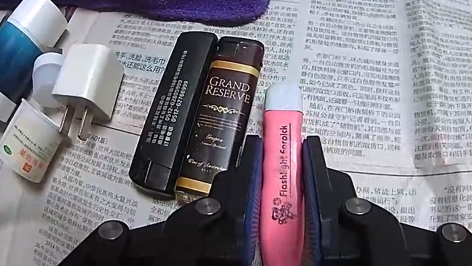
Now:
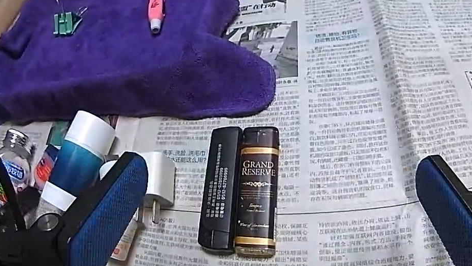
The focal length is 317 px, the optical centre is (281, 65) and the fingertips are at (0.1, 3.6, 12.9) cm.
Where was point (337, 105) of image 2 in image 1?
[343, 35]
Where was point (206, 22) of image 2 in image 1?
out of view
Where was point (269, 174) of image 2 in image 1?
[240, 99]
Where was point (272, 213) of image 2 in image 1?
[235, 153]
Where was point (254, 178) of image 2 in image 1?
[220, 102]
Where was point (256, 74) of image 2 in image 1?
out of view
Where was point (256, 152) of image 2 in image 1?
[230, 68]
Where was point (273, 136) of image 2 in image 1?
[256, 52]
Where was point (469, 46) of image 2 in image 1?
out of view
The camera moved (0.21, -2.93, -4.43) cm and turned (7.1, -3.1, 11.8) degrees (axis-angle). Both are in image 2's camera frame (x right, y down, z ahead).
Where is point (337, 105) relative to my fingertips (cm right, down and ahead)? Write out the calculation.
In image 1: (343, 35)
Lens distortion: small
Without the rotation = (343, 35) rotated by (-7.1, 3.1, -11.8) degrees = (357, 60)
Parallax in y = 60 - 105 = -45 px
Pixels from centre = 60 - 65 = -5 px
Depth = (focal length * move down - pixels from centre * move ahead) / parallax = (317 * (-2.93) - (-5) * (-4.43)) / (-45) = (-928.81 - 22.15) / (-45) = -950.96 / (-45) = 21.1 cm
Right of the camera = (x - centre x) * depth / focal length = (337 - 281) * 21.1 / 317 = 3.7 cm
Down from the camera = (y - centre y) * depth / focal length = (105 - 65) * 21.1 / 317 = 2.7 cm
Offset = (right, down, depth) - fingertips = (3.7, 2.7, 21.1) - (0.1, 3.6, 12.9) = (3.6, -0.9, 8.2) cm
Would closing now pinch that exact spot? no
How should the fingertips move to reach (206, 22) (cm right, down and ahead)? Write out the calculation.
In image 1: out of view, so can't triangulate
Depth ≈ 22.8 cm
Right of the camera ≈ -5.6 cm
Down from the camera ≈ -3.2 cm
Offset = (right, down, depth) - fingertips = (-5.6, -3.2, 22.8) - (0.1, 3.6, 12.9) = (-5.7, -6.8, 9.9) cm
Would closing now pinch that exact spot? no
